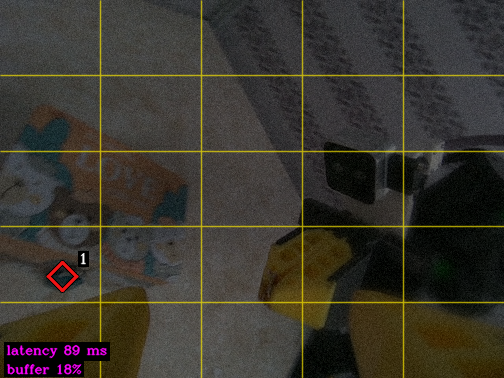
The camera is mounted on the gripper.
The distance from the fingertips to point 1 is 248mm.
